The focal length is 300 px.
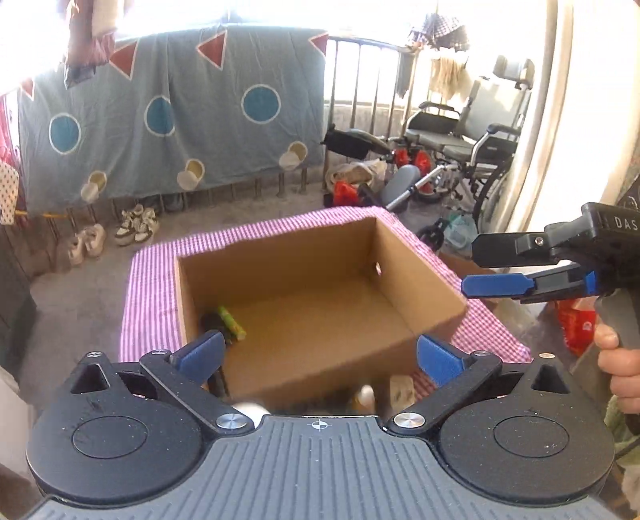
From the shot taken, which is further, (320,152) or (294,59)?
(320,152)

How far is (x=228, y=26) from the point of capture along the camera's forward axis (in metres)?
1.023

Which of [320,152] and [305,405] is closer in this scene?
[305,405]

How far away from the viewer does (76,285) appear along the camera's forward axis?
100.6cm

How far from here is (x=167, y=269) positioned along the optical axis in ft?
1.560

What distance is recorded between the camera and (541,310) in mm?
1038

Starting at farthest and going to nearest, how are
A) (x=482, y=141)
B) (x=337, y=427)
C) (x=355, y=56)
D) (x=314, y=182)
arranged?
1. (x=314, y=182)
2. (x=355, y=56)
3. (x=482, y=141)
4. (x=337, y=427)

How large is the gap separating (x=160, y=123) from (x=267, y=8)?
847 millimetres

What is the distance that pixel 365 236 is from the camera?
17.76 inches

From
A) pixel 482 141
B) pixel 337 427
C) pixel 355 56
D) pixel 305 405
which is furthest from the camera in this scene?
pixel 355 56

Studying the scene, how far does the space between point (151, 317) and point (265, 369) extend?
0.628 feet

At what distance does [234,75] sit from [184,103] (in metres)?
0.270

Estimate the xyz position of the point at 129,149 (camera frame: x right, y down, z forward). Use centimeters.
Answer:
(-92.9, -55.2, 116.2)

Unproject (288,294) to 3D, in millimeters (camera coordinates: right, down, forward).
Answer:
(-50, 46, 451)

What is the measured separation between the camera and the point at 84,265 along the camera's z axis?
1108 mm

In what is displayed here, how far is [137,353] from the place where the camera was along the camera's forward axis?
33.3 cm

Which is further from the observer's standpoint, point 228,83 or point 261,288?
point 228,83

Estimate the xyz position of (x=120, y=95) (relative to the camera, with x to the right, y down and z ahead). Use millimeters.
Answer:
(-928, -775, 994)

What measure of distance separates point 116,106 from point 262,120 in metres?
0.745

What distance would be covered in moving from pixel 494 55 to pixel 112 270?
90.81 inches

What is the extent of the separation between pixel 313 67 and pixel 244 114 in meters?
0.432

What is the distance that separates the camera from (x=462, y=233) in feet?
4.252

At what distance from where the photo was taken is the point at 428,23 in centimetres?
103.1
